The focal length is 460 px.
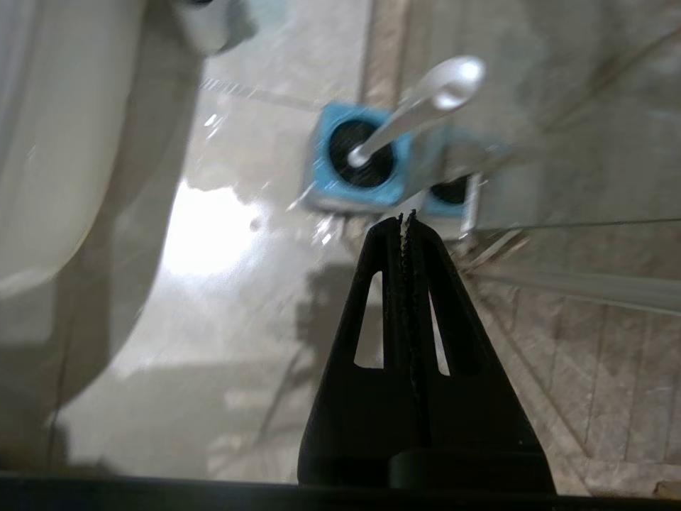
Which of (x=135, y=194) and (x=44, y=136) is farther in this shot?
(x=135, y=194)

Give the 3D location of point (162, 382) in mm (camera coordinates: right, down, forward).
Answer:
(-239, 170, 618)

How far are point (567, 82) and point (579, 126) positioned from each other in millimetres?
73

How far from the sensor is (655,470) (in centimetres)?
71.8

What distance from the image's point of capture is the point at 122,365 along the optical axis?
1.996 ft

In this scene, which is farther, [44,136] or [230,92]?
[230,92]

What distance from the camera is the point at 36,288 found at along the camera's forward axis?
1.945ft

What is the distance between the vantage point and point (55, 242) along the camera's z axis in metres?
0.540

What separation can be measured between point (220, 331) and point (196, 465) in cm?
18.1

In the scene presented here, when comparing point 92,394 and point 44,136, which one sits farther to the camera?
point 92,394

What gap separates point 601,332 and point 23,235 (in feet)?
2.612

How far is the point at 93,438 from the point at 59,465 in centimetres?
4.6

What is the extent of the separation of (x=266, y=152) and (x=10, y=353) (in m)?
0.416

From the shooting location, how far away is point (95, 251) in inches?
23.83

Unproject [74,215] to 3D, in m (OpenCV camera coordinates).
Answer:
(-0.321, -0.049, 0.558)

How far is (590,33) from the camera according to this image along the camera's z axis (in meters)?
0.727

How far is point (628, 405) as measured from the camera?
28.15 inches

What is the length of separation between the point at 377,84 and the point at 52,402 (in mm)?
593

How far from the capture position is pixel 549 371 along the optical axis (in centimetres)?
69.1

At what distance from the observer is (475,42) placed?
681 mm

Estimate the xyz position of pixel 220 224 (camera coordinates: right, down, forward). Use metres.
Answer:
(-0.164, -0.043, 0.634)
